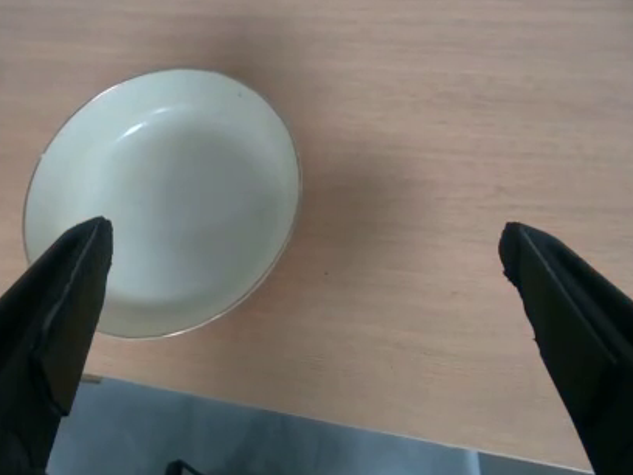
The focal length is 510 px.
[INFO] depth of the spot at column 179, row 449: 97.7 centimeters.
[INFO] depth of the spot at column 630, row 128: 29.2 centimeters.
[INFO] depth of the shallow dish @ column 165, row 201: 29.0 centimeters.
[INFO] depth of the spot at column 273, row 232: 27.5 centimeters.
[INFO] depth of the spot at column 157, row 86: 28.8 centimeters.
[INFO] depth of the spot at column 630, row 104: 29.8 centimeters.
